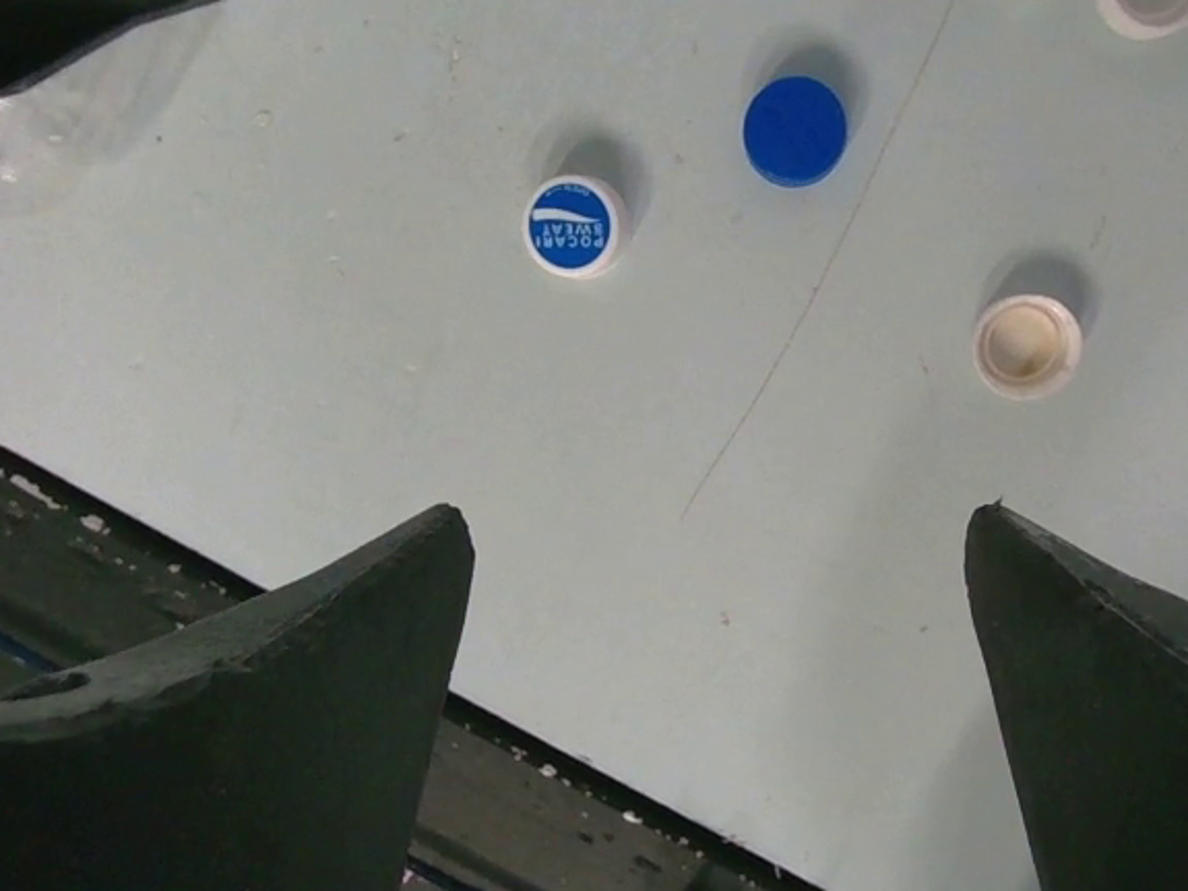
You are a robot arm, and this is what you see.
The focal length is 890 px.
distance camera the white bottle cap at (1029,329)
Report lengths in cm.
Around 26.4 cm.
What's the blue cap at (792,133)'s width in cm?
Around 2.9 cm.
Any idea how wide the white bottle cap at (1029,329) is in cm?
Around 3.0 cm.
